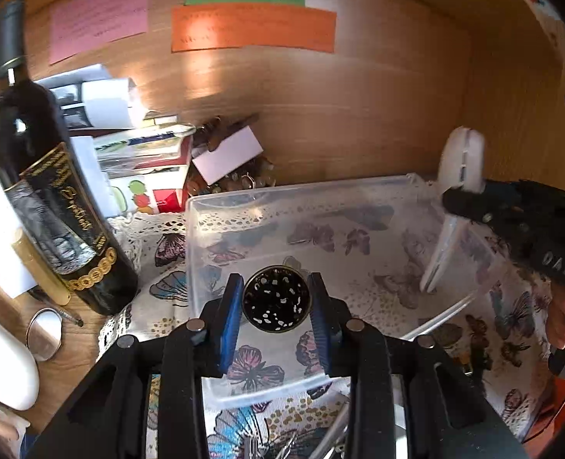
The depth of the spot at pixel (x=227, y=332) is 8 centimetres.
The depth of the spot at pixel (x=192, y=177) is 24 centimetres.
The depth of the spot at pixel (x=227, y=162) is 24 centimetres.
The depth of the spot at pixel (x=341, y=137) is 34 centimetres.
The depth of the spot at pixel (x=114, y=226) is 18 centimetres.
The depth of the spot at pixel (x=214, y=268) is 23 centimetres.
The camera sees the spot at pixel (x=264, y=319) at a depth of 11 centimetres.
From the spot at pixel (x=264, y=319) to the spot at pixel (x=214, y=268) it is 13 centimetres.
